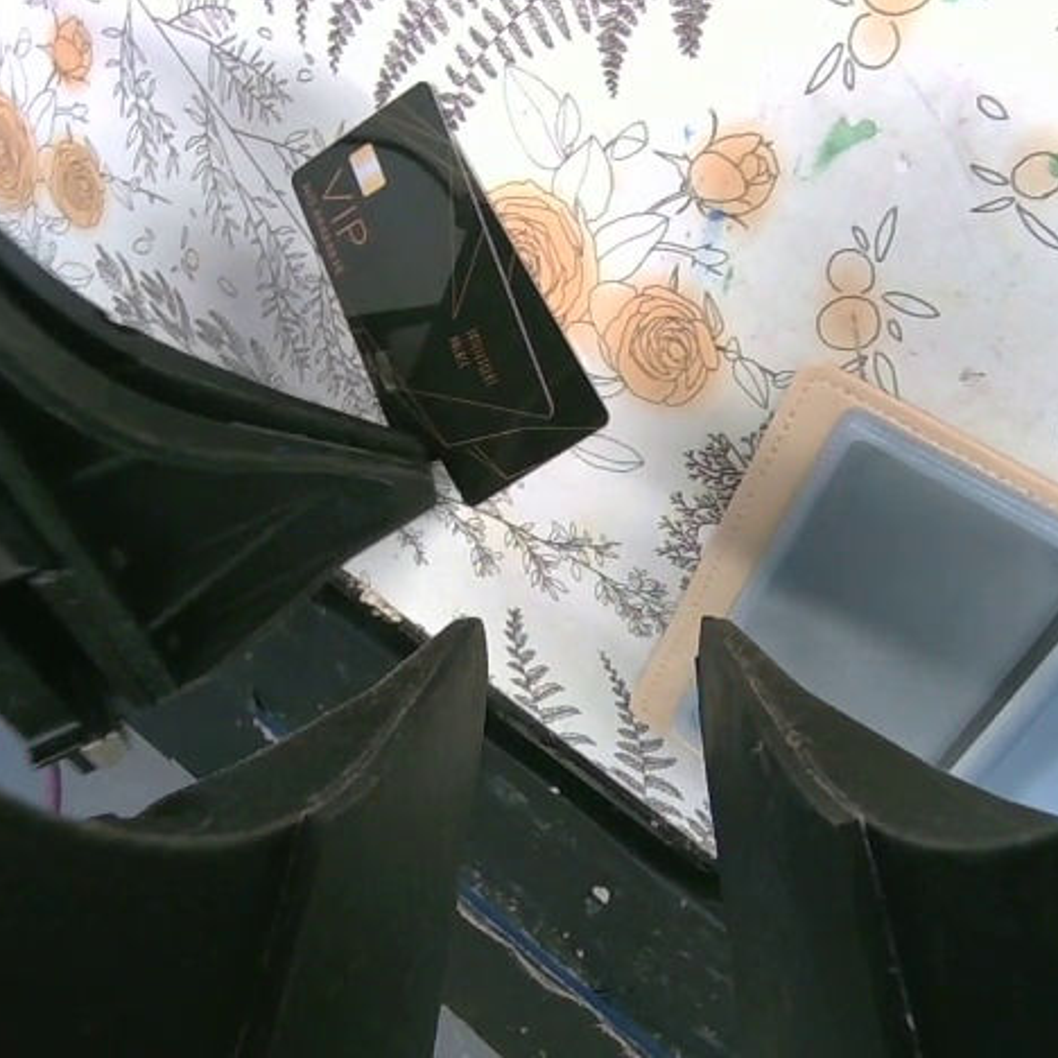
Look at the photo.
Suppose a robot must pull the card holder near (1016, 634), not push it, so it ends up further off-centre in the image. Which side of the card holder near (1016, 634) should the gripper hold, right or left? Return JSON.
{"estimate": "right"}
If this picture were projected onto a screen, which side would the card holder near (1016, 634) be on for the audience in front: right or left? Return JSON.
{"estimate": "right"}
